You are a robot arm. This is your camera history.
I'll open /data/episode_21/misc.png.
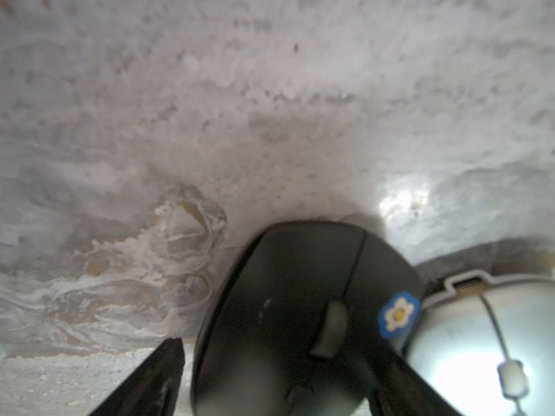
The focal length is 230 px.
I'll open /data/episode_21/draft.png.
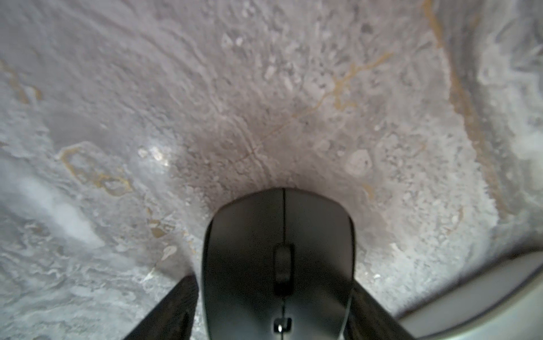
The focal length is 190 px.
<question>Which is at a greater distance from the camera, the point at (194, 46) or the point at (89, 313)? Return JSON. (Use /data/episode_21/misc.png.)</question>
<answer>{"value": "point at (89, 313)"}</answer>
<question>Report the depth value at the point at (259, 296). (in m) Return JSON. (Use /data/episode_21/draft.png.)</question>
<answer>{"value_m": 0.068}</answer>
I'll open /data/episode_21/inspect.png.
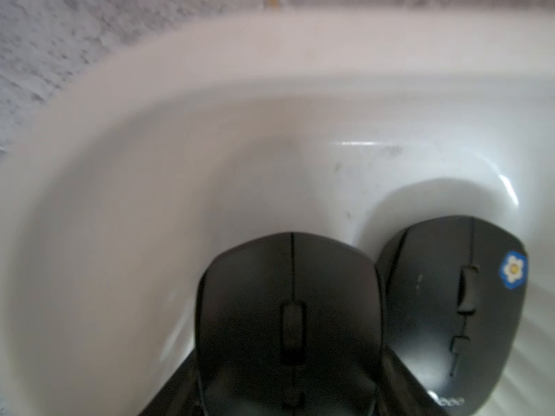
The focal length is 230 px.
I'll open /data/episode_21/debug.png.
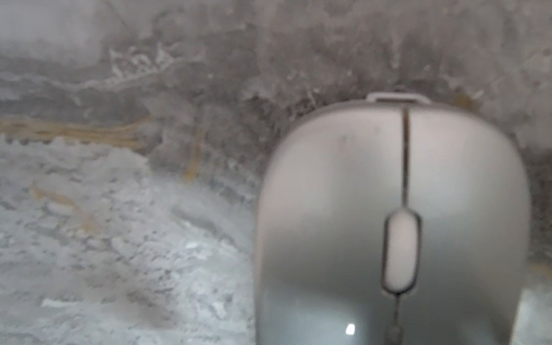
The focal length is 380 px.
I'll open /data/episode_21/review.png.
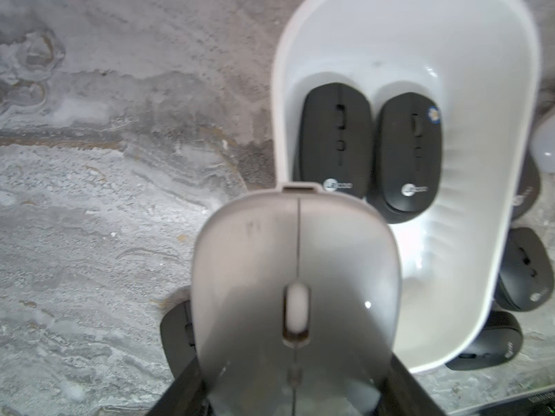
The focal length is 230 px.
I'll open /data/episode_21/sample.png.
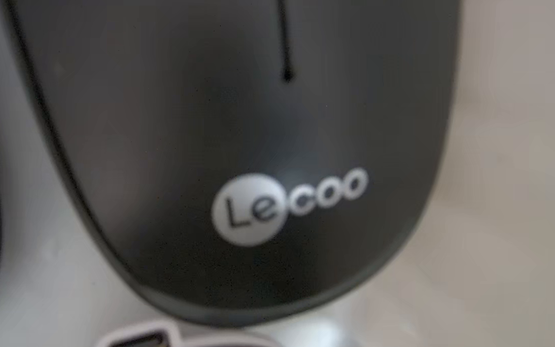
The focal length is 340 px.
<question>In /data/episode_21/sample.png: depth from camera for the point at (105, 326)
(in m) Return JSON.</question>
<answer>{"value_m": 0.069}</answer>
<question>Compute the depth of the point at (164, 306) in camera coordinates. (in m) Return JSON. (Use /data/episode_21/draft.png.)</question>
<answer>{"value_m": 0.069}</answer>
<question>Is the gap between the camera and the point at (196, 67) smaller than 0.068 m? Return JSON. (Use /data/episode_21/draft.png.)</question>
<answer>{"value": true}</answer>
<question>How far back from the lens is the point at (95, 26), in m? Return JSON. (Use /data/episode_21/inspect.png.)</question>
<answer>{"value_m": 0.084}</answer>
